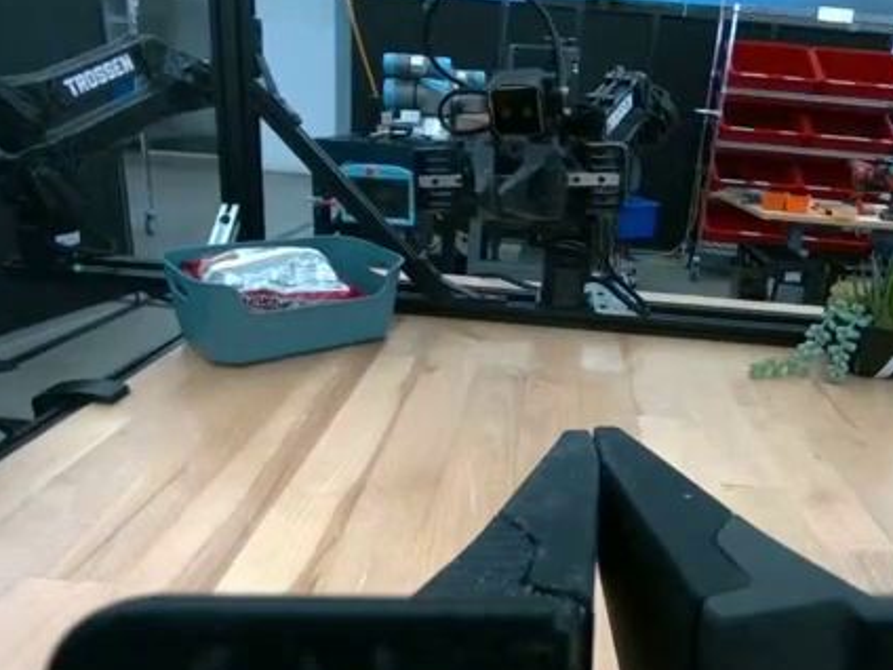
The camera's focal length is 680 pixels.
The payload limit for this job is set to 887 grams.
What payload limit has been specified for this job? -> The specified payload limit is 887 grams.
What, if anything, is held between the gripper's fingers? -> Nothing
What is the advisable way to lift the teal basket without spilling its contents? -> Hold it level by its rim
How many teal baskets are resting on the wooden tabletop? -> There is one teal basket on the tabletop.
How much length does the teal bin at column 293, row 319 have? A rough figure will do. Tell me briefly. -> 19 centimeters end to end.
